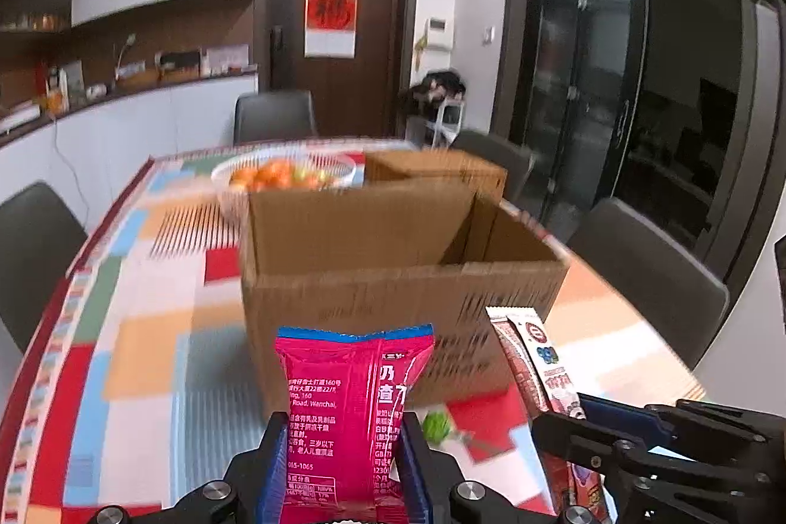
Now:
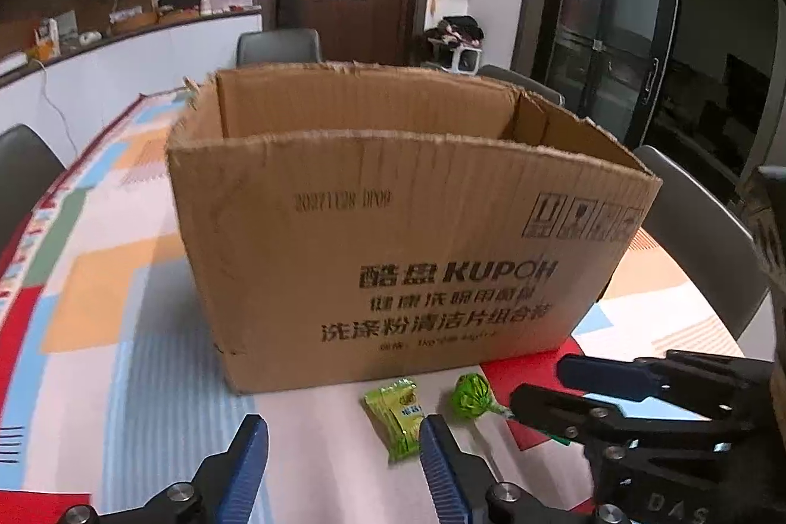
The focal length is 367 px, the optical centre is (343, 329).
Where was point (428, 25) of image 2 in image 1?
[413, 81]
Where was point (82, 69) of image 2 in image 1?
[90, 124]
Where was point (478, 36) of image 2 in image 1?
[460, 89]
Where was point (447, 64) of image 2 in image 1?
[432, 119]
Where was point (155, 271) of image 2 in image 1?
[195, 338]
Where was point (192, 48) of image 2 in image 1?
[192, 107]
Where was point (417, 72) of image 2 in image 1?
[397, 188]
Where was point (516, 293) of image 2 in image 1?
[460, 356]
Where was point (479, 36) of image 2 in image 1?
[461, 89]
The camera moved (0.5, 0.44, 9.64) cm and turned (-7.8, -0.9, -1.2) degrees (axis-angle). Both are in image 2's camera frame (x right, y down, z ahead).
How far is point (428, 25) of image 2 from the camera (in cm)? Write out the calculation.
Match in image 1: (413, 81)
Lens distortion: too large to triangulate
Depth ≈ 162.1 cm
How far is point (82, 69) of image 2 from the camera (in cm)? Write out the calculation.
Match in image 1: (90, 124)
Lens distortion: too large to triangulate
Depth ≈ 105.7 cm
